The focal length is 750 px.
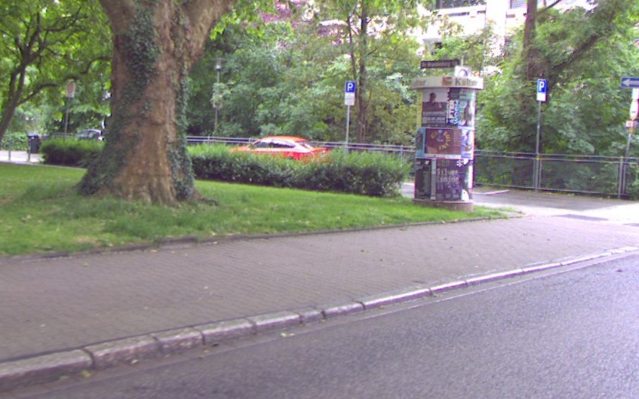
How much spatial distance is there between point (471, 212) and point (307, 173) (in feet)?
21.7

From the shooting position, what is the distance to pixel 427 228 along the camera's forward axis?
13416 millimetres

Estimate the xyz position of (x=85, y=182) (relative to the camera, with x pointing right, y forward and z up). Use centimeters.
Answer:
(-368, 1143, 24)

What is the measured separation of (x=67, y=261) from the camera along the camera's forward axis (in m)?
7.87

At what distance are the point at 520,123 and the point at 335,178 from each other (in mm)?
8119

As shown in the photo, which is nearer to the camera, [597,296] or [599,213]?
[597,296]

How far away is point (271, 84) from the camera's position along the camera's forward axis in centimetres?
3481

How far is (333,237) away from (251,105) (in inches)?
991

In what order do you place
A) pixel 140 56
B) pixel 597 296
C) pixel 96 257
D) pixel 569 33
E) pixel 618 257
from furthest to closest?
pixel 569 33 → pixel 618 257 → pixel 140 56 → pixel 597 296 → pixel 96 257

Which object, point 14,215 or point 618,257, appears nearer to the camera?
point 14,215

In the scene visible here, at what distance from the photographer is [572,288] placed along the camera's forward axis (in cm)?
933

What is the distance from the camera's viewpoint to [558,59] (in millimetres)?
26786

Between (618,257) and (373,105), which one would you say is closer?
(618,257)

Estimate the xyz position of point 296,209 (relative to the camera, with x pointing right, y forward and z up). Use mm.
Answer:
(-416, 12917, -164)

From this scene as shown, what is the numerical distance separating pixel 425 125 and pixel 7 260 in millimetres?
11102

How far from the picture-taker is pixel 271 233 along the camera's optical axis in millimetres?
11032

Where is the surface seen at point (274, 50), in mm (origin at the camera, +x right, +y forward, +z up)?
(-2113, 35814, 6800)

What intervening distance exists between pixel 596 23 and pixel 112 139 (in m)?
19.1

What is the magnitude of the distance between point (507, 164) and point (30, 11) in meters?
16.9

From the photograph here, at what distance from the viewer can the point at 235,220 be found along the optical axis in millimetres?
11003

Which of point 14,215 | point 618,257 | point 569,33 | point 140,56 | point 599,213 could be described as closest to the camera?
point 14,215

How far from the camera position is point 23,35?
26.3 metres

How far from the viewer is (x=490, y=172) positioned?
93.2ft
